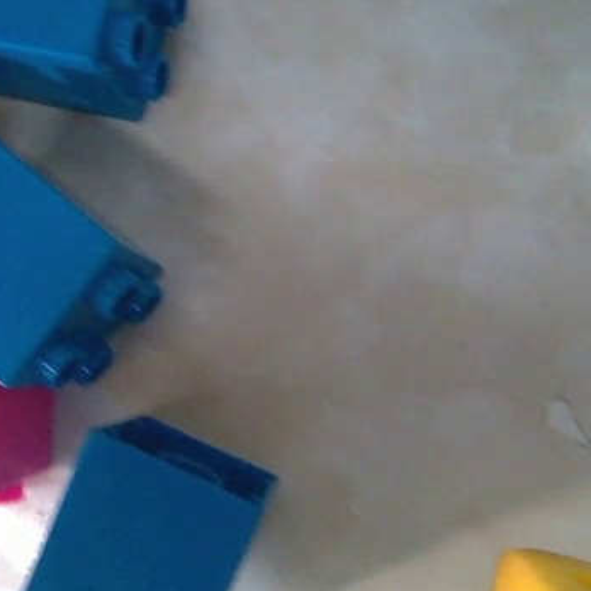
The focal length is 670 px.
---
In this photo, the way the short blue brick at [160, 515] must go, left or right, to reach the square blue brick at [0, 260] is left.
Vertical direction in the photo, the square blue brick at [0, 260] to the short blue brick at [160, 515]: down.
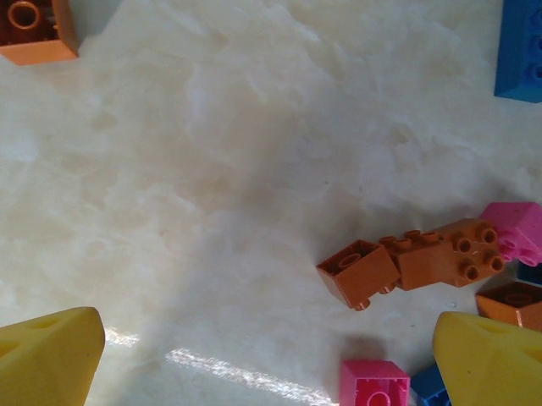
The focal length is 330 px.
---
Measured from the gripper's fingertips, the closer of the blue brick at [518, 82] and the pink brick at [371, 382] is the pink brick.
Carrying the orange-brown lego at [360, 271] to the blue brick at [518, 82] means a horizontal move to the right in the frame.
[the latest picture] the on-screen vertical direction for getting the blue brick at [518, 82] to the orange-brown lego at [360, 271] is down
